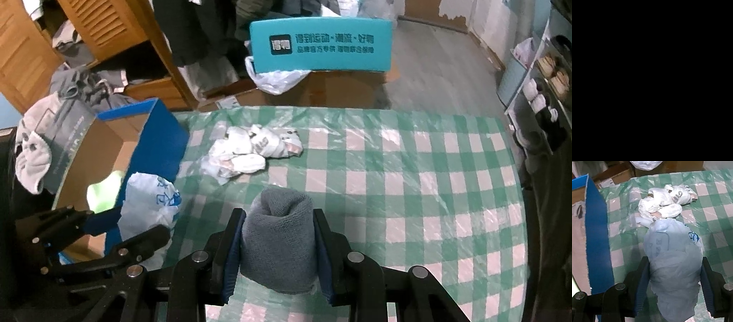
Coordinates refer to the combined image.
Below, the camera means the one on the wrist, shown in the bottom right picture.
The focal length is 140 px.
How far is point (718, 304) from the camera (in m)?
0.065
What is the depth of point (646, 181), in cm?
33.3
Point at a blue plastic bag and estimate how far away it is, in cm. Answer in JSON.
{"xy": [674, 261], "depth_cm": 9.7}
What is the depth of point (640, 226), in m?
0.280
